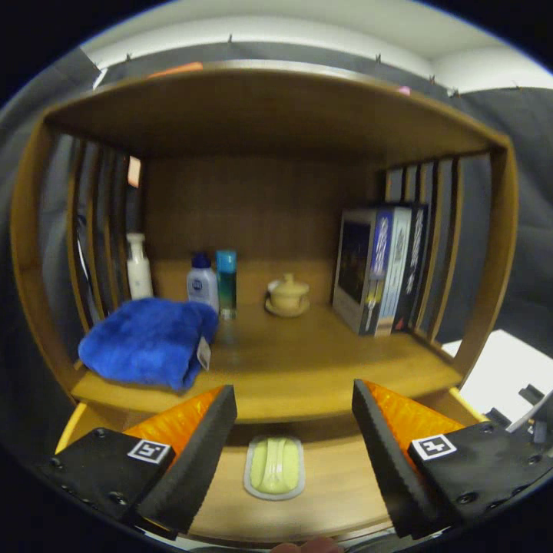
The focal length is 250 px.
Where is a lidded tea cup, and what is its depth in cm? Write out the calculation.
Location: (288, 295)
Edge pixels: (266, 296), (308, 296)
Span in pixels = 308 − 266 = 42 px
Actual span ≈ 8.4 cm
Distance = focal length × actual span / span in pixels = 250 × 8.4 / 42 = 50.0 cm
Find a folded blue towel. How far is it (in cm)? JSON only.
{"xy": [148, 342], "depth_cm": 26.5}
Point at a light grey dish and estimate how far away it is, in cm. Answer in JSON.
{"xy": [275, 466], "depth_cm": 23.1}
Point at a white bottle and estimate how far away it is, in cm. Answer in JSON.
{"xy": [139, 266], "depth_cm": 39.3}
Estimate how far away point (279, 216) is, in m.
0.515
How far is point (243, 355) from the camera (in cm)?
35.5
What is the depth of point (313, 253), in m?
0.557
